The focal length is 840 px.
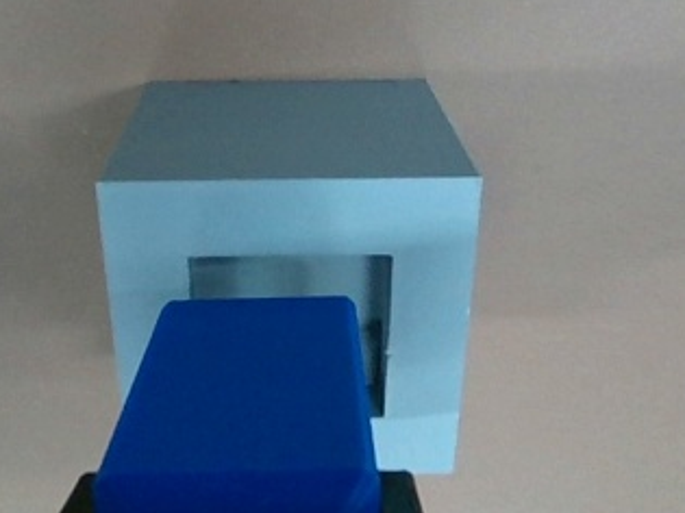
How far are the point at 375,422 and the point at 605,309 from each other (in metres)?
0.13

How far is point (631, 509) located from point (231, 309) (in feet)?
0.80

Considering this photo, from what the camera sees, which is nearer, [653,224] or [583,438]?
[653,224]

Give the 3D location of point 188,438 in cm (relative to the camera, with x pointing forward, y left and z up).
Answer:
(14.1, 2.6, -3.0)

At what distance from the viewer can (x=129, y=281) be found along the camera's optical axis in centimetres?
20.5

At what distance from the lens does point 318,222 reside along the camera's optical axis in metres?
0.20

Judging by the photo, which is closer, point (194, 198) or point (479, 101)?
point (194, 198)

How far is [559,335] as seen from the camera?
31.8 cm

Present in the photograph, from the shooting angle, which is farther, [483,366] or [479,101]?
[483,366]

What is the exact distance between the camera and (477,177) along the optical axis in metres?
0.20

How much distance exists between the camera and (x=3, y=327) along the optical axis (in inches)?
11.73

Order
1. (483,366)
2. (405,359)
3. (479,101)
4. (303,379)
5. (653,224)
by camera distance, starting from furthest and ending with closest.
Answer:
(483,366) → (653,224) → (479,101) → (405,359) → (303,379)

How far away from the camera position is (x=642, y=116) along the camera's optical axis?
0.918 ft

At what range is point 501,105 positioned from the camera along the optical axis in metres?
0.27

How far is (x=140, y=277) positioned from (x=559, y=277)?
163 millimetres

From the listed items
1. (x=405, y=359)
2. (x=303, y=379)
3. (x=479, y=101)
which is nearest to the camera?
(x=303, y=379)

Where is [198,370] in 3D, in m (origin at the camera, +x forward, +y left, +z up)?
(0.164, 0.028, -0.022)

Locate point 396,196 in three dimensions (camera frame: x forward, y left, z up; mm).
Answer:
(199, -13, 14)

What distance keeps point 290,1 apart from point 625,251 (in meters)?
0.15

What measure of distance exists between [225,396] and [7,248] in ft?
0.54

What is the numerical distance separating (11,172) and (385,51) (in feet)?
0.42

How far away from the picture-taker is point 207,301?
194 millimetres

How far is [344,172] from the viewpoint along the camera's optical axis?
0.20 meters
